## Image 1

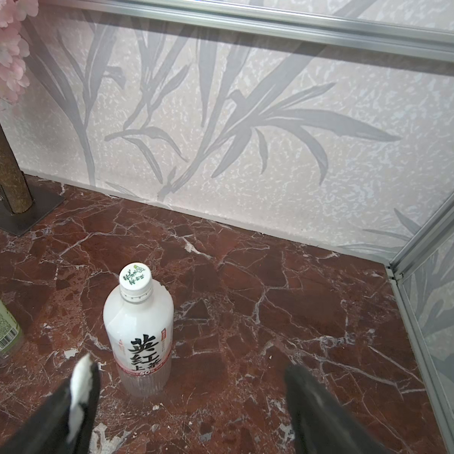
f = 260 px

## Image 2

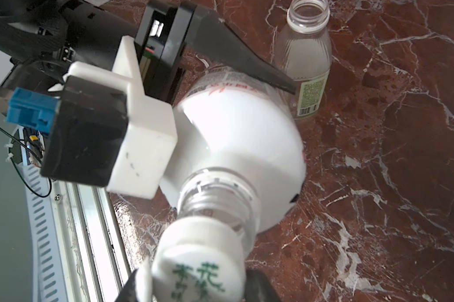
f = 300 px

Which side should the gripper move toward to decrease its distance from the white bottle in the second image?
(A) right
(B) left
(A) right
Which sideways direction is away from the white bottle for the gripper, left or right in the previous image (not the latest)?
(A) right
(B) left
(A) right
